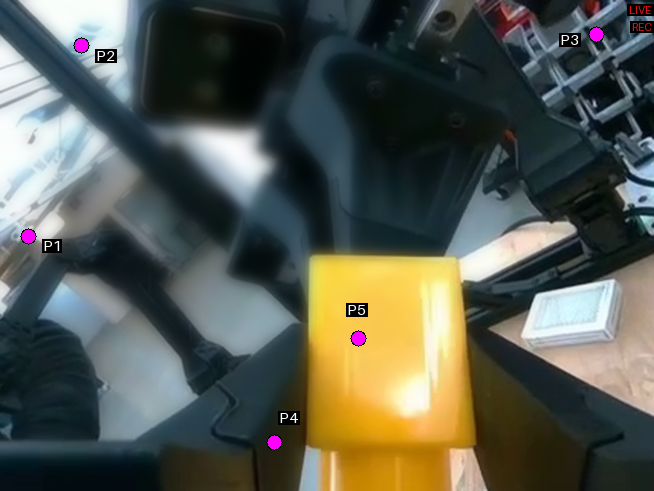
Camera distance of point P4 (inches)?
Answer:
about 2.7 inches
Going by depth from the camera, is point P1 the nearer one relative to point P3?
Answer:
no
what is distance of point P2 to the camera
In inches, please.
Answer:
about 141.7 inches
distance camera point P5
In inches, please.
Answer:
about 3.7 inches
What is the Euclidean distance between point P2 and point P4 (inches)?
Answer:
about 165.9 inches
